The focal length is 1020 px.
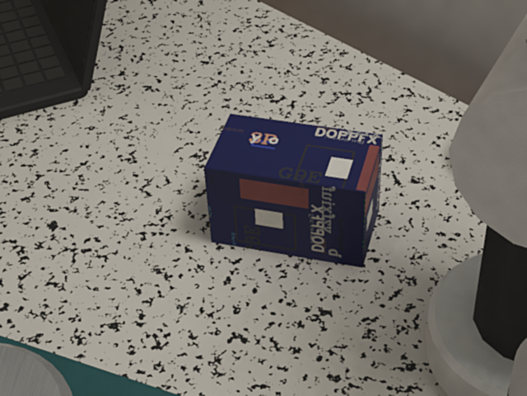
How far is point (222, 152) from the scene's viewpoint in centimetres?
73.5

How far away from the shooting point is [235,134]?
29.53 inches

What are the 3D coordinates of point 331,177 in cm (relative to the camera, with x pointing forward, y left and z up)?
(71.0, -4.7, 1.4)

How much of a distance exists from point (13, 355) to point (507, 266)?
31.0cm

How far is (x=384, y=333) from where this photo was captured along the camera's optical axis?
0.702 m

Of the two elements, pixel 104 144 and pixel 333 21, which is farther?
pixel 333 21

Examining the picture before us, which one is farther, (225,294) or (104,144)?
(104,144)

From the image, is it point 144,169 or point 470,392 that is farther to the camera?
point 144,169

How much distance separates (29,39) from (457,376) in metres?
0.544

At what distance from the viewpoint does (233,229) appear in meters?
0.758

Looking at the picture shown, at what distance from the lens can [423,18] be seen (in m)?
0.945

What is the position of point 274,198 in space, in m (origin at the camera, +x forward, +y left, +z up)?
(0.725, -0.008, 0.000)

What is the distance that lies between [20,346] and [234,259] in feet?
1.068

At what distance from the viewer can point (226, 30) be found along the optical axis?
38.95 inches

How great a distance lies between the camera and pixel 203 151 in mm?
855

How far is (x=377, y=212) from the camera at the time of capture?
78.6 centimetres

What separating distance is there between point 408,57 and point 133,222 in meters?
0.344

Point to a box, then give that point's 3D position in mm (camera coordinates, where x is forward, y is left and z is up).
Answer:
(294, 189), at (714, -22, 6)
